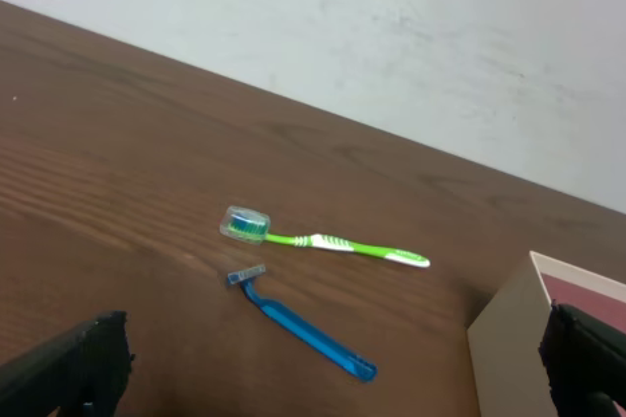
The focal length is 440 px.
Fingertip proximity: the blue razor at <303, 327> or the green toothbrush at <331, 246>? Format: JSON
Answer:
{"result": "blue razor"}
